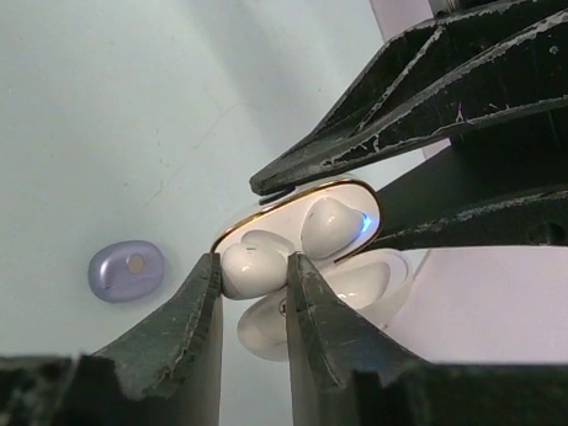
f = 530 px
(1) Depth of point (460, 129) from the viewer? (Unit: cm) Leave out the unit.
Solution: 14.5
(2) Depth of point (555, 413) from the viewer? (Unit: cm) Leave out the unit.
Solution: 3.3
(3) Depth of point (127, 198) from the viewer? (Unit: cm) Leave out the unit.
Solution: 43.1
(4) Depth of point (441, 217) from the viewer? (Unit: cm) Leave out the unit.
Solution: 15.8
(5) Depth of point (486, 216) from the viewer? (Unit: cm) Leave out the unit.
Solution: 15.3
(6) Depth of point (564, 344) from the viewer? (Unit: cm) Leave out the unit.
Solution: 65.8
